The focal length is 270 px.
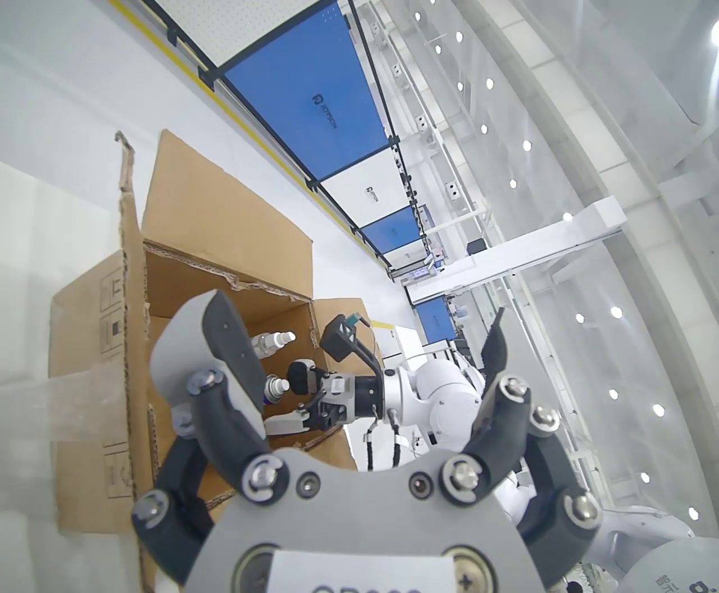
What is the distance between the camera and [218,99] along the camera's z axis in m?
1.84

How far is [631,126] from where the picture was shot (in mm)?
3849

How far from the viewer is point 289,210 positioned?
2.42 meters

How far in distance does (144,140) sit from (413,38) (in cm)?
817.8

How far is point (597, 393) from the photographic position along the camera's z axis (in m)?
5.64

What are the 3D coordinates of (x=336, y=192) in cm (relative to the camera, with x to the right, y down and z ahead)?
(-35.5, -128.0, 329.3)

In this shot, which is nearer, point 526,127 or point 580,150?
point 580,150

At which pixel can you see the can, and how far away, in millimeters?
[274, 387], 380 millimeters

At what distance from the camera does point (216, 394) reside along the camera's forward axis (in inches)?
2.88

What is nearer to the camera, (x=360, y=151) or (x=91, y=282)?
(x=91, y=282)

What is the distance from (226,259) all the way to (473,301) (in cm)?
722.3

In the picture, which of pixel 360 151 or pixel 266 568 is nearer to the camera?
pixel 266 568

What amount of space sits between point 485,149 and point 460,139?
2.133ft

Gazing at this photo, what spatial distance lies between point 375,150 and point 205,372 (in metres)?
3.20

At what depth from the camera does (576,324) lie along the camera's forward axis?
5813mm

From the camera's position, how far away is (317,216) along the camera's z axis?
304.6 centimetres

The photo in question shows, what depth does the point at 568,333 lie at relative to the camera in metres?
5.86

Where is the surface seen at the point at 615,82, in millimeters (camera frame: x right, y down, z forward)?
(3915, -3358, 3724)
